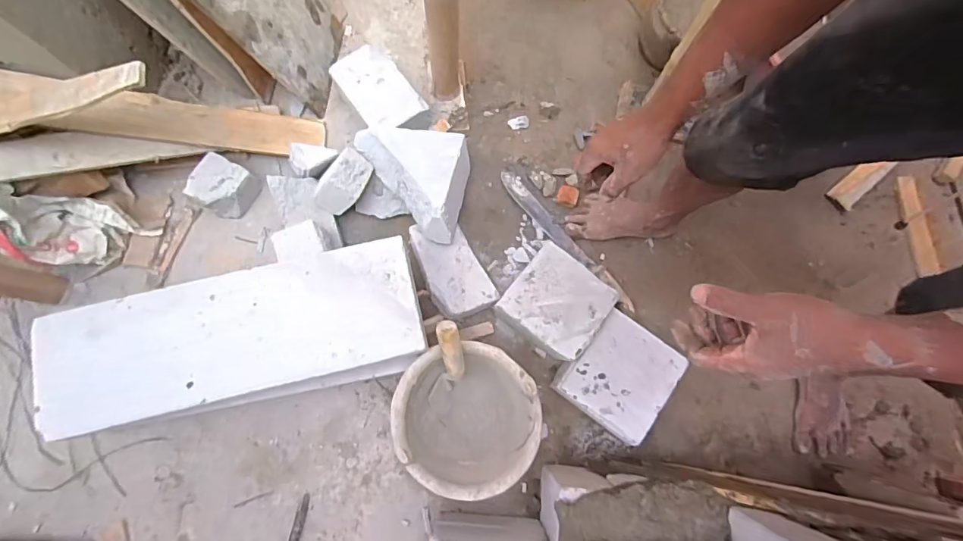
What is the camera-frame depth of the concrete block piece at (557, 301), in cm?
97.3
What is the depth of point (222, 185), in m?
0.975
